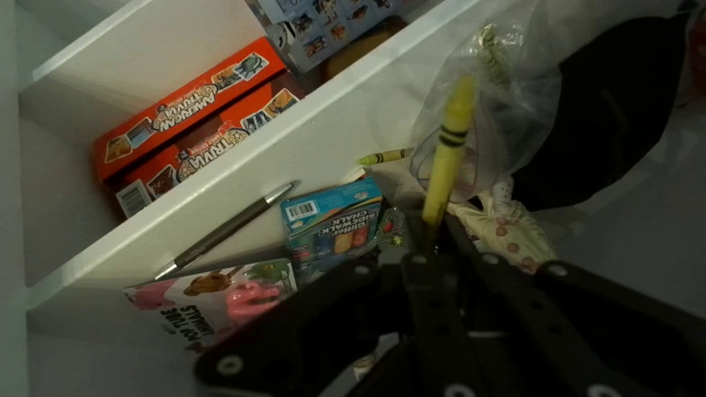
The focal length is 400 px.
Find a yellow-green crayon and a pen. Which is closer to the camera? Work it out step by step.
Yellow-green crayon: pixel (383, 157), depth ≈ 36.0 cm
Pen: pixel (226, 231), depth ≈ 32.7 cm
Comparison: 32.7 < 36.0
Answer: pen
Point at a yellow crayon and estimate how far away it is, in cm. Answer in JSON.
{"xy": [449, 144], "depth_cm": 13.2}
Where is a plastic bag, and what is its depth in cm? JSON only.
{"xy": [513, 105], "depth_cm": 32.7}
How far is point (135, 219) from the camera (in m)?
0.30
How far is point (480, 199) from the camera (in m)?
0.42
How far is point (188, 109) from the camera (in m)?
0.51
